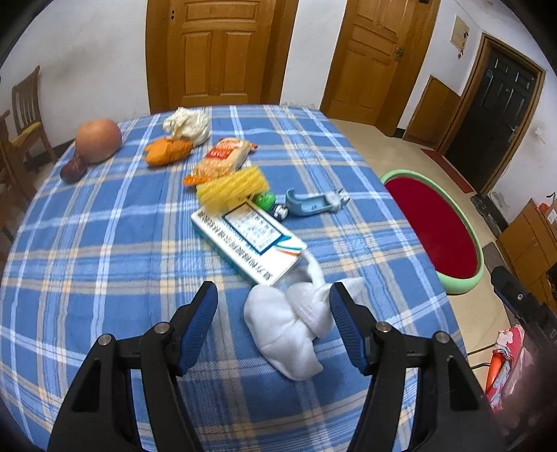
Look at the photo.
Q: How far is point (236, 54) from where the picture was taken? Reply in plain English.
A: The z-distance from the camera to point (236, 54) is 1194 mm.
Q: How far is point (182, 281) from where the picture was taken? Reply in plain English.
A: The z-distance from the camera to point (182, 281) is 150 mm.
Q: How far is point (370, 193) from where the picture was taken? Reply in plain English.
A: The z-distance from the camera to point (370, 193) is 250 mm.
Q: How far is point (189, 65) from where the picture was taken? Reply in plain English.
A: The z-distance from the camera to point (189, 65) is 1166 mm.
Q: How far is point (285, 303) from where the picture was taken? Reply in plain English.
A: The z-distance from the camera to point (285, 303) is 125 mm.
Q: How far is point (206, 102) from where the picture was taken? Reply in plain English.
A: The z-distance from the camera to point (206, 102) is 1457 mm.
